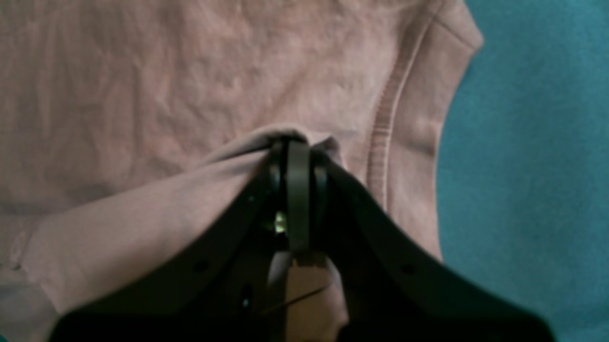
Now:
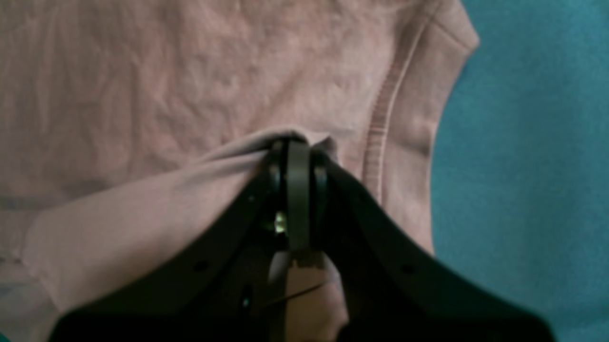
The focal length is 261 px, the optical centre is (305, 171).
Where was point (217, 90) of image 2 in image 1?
[219, 92]
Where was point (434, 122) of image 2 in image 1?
[439, 123]
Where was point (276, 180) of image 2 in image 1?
on the gripper
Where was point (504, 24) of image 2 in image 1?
[508, 24]
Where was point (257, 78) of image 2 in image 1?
[259, 80]
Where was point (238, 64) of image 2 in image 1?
[240, 66]
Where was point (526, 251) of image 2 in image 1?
[534, 252]
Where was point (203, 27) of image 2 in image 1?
[205, 29]
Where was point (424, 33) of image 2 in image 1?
[427, 32]
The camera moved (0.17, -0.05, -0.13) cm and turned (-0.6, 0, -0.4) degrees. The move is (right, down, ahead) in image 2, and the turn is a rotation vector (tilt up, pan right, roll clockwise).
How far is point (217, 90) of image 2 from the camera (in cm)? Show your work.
Same point in image 1: (219, 92)
Lens distortion: small
Without the rotation = (219, 92) rotated by (0.6, 0, 0.4) degrees = (219, 88)
Shift in x = 219 − 217 = 2 px, too small to triangulate
Depth by eye ≈ 14.0 cm
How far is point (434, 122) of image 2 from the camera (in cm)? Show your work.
Same point in image 1: (439, 123)
Lens distortion: small
Without the rotation = (439, 123) rotated by (0.6, 0, 0.4) degrees = (440, 121)
Shift in x = 440 − 434 = 6 px, too small to triangulate
Depth by eye ≈ 11.8 cm
